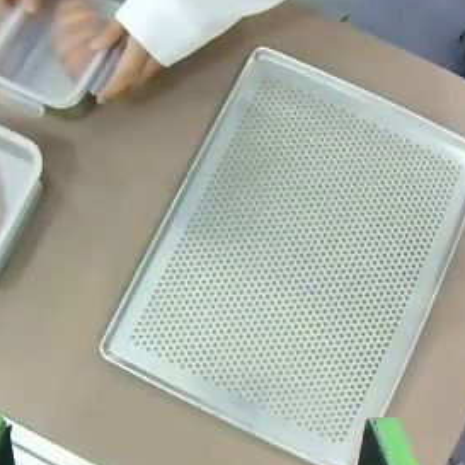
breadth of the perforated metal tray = 30.8 centimetres
